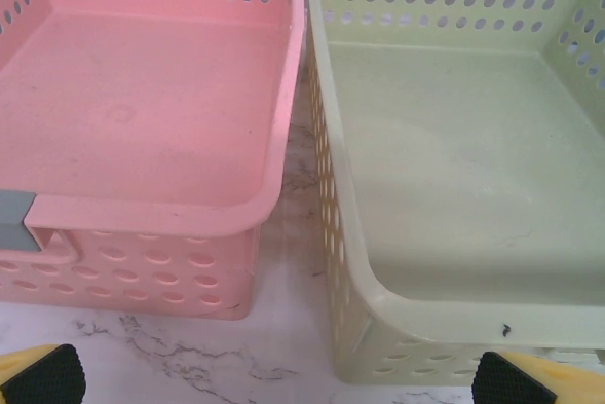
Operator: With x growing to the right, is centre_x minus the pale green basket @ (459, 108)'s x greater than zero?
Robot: No.
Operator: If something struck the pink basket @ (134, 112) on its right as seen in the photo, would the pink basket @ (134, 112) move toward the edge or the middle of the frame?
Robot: The edge.
